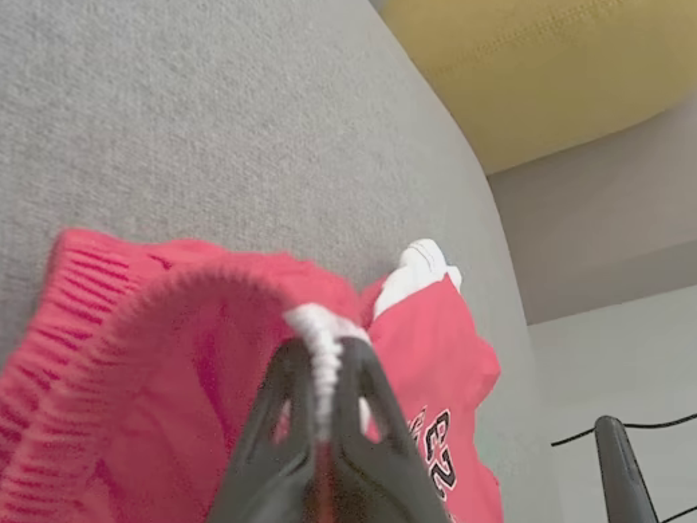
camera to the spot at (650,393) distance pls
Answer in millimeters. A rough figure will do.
The camera is 1090mm from the spot at (650,393).
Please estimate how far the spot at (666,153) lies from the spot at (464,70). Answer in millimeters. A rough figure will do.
My estimate is 351mm.
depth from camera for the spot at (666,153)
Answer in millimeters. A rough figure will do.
Depth: 945mm.
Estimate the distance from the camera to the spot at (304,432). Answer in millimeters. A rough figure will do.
83mm or so.
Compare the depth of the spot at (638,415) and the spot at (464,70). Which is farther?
The spot at (638,415) is the more distant one.
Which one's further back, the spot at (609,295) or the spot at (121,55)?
the spot at (609,295)
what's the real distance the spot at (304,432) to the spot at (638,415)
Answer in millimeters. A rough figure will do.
approx 1133mm
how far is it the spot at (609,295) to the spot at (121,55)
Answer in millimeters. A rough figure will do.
I'd say 1041mm.
